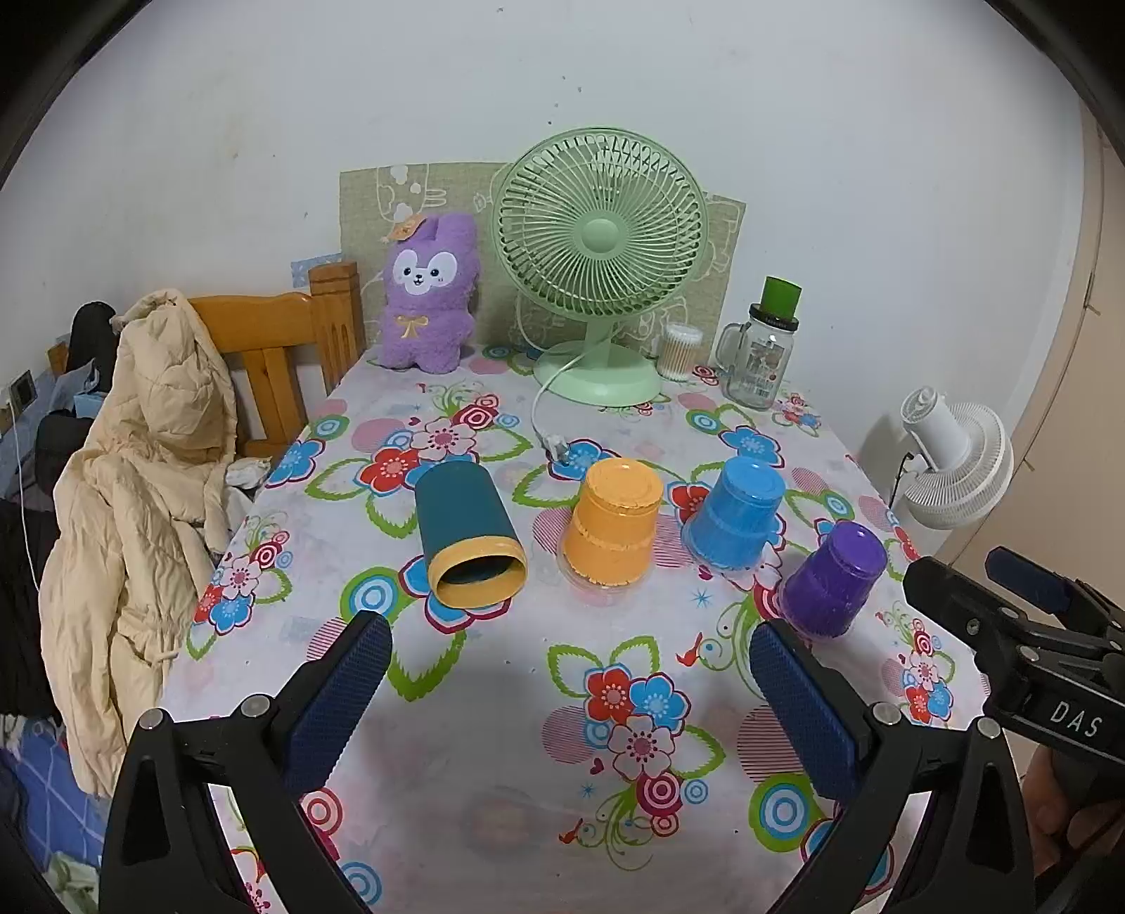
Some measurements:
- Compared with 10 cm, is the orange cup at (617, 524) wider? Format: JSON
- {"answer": false}
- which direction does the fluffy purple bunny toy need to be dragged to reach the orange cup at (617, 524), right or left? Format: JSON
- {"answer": "right"}
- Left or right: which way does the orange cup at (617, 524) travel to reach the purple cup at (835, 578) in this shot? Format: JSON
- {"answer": "right"}
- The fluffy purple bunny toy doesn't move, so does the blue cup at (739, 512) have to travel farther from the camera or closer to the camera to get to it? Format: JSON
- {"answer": "farther"}
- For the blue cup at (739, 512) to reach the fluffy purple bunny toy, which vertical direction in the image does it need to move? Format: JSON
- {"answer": "up"}
